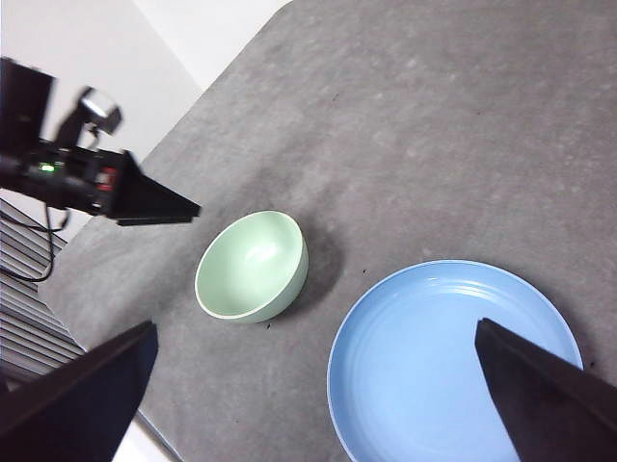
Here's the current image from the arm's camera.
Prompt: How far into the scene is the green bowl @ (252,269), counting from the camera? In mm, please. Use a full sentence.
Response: From the lens, the green bowl @ (252,269) is about 533mm away.

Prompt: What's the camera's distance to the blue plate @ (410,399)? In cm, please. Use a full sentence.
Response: The blue plate @ (410,399) has a depth from the camera of 36.6cm.

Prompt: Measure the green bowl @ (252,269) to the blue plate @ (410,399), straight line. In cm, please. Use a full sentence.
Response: Going straight from the green bowl @ (252,269) to the blue plate @ (410,399) covers 24.8cm.

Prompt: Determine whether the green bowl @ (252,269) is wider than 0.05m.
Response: Yes

